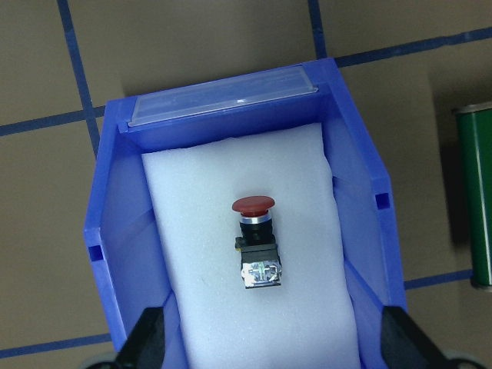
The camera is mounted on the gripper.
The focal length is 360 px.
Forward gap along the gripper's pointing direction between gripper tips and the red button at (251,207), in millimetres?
Looks like 146 millimetres.
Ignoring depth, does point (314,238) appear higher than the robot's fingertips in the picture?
Yes.
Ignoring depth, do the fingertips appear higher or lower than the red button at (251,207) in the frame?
The fingertips are lower in the frame.
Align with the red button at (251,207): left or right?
Should be left.
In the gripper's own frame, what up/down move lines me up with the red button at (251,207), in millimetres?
The up/down offset of the red button at (251,207) from the tool axis, in the gripper frame, is 23 millimetres up.
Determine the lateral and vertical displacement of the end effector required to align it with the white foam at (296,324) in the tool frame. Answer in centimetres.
Shift 3.4 centimetres to the right and 10.1 centimetres down.
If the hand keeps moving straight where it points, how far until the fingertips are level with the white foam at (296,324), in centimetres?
About 18.2 centimetres, forward only.
